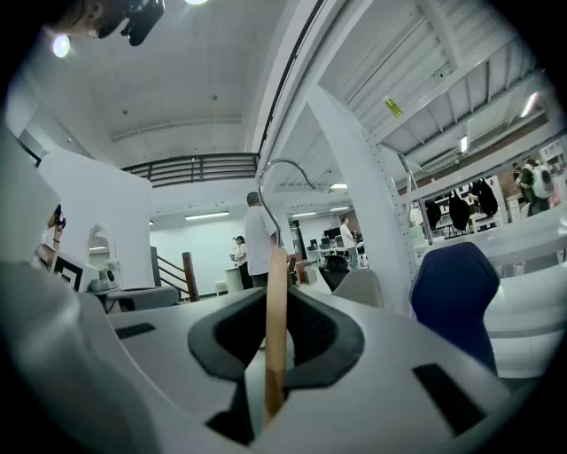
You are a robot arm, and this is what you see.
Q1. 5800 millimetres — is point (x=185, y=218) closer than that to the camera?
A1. yes

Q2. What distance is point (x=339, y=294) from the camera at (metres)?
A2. about 0.81 metres

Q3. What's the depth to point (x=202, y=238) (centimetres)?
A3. about 356 centimetres

